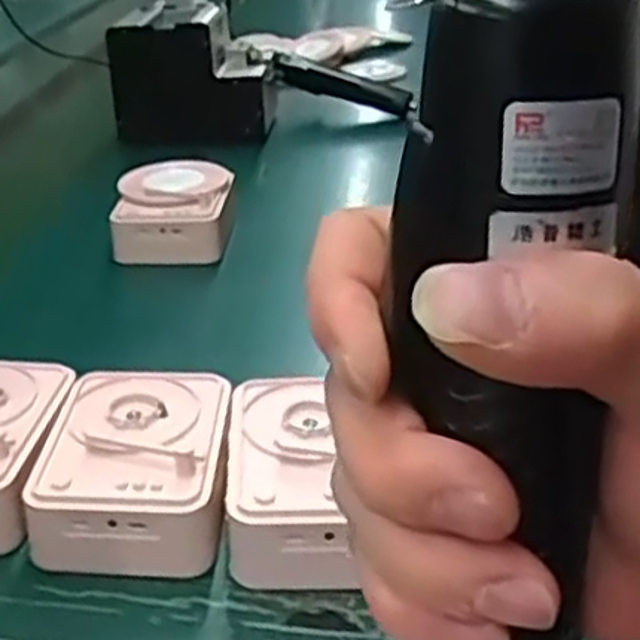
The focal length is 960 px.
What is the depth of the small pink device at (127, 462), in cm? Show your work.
Opposite edges: (22, 491), (224, 489)
Real span ≈ 11.3 cm
Span in pixels = √((224 − 22)² + (491 − 489)²) = 202 px
Depth = focal length × real span / span in pixels = 960 × 11.3 / 202 = 53.7 cm
